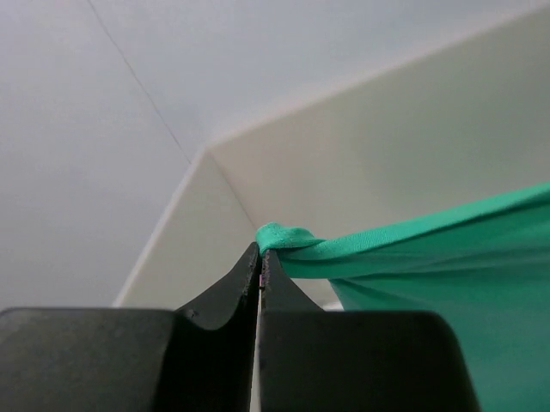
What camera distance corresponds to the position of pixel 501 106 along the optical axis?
628 millimetres

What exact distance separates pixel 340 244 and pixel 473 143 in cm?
66.2

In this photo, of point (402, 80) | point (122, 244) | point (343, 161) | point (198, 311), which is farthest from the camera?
point (122, 244)

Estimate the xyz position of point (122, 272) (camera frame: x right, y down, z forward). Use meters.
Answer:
(-0.409, 0.170, 0.900)

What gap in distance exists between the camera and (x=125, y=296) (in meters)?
0.382

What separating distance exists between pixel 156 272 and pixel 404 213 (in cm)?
57.6

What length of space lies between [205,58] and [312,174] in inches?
12.33

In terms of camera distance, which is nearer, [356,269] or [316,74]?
[356,269]

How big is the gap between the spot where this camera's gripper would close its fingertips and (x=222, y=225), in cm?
53.0

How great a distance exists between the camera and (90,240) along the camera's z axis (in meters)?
0.843

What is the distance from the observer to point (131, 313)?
3.4 centimetres

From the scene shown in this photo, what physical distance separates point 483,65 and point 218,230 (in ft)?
1.856

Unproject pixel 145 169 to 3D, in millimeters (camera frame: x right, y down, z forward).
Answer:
(-282, -87, 734)

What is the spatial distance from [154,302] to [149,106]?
0.406m

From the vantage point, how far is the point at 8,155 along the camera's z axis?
695 millimetres

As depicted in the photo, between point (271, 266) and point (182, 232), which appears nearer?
point (271, 266)

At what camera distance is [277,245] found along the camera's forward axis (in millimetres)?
139

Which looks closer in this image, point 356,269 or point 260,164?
point 356,269

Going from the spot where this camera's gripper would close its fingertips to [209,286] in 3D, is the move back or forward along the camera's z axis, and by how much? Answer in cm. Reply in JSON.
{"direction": "forward", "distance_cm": 40.9}

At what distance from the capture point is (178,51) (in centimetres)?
59.2

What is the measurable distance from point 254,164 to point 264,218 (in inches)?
5.85

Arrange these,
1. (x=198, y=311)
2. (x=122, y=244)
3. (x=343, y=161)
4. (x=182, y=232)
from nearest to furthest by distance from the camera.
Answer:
1. (x=198, y=311)
2. (x=182, y=232)
3. (x=343, y=161)
4. (x=122, y=244)

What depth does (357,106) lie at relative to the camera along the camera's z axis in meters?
0.644

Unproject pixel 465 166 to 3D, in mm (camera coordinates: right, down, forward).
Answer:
(401, -91, 706)

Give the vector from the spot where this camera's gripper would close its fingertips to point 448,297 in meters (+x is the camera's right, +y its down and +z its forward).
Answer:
(0.102, 0.032, 0.036)

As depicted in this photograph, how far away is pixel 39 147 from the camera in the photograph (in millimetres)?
689

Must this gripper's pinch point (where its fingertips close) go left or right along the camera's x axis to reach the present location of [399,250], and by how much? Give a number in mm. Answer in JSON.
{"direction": "right", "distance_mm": 62}
